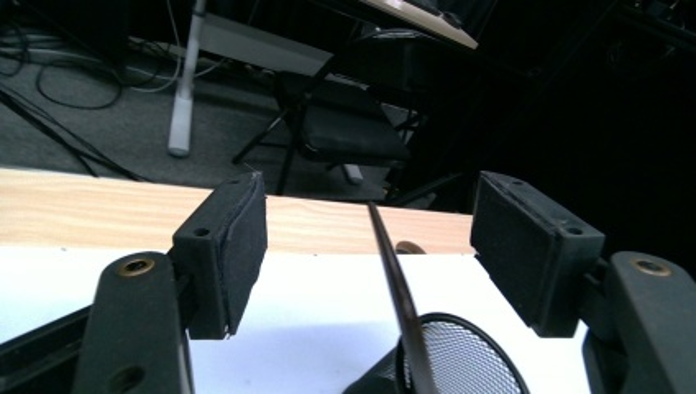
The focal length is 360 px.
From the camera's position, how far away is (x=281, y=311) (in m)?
0.290

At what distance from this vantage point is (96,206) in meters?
0.307

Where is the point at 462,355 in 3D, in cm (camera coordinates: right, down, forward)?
(7.4, 10.3, 23.0)

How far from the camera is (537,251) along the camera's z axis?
0.080 m

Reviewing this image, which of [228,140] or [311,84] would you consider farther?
[228,140]

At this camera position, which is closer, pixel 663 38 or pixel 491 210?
pixel 491 210

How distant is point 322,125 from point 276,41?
0.656 metres

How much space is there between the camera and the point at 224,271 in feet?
0.246

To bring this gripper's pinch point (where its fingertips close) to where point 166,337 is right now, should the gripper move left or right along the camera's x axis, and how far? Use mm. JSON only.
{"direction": "left", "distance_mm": 36}

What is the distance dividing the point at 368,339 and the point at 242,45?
138.9 cm

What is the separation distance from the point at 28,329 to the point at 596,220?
4.337 ft

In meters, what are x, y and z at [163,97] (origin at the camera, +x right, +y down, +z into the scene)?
(-0.777, -0.419, 1.493)

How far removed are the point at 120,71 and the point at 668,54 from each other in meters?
1.882

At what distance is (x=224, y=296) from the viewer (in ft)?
0.250

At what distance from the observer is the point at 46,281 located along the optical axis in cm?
23.3

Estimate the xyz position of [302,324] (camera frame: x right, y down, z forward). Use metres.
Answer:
(-0.037, 0.104, 0.290)

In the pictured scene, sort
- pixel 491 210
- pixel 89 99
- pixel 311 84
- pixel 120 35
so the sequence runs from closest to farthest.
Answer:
pixel 491 210
pixel 311 84
pixel 120 35
pixel 89 99

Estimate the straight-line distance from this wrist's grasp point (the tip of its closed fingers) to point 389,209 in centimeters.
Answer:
38.7

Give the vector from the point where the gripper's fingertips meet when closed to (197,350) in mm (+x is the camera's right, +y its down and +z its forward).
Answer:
(-112, 103, 130)

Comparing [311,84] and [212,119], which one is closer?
[311,84]

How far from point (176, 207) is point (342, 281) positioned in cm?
17.5

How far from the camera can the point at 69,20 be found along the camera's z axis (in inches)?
48.37

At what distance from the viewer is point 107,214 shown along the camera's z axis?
0.306m

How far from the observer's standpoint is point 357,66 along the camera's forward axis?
2.744ft

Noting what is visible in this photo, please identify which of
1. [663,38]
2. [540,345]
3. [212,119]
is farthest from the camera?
[212,119]

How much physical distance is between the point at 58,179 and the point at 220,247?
13.06 inches

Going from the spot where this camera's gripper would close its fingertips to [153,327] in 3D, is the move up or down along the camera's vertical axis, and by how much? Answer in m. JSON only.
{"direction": "down", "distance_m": 0.018}
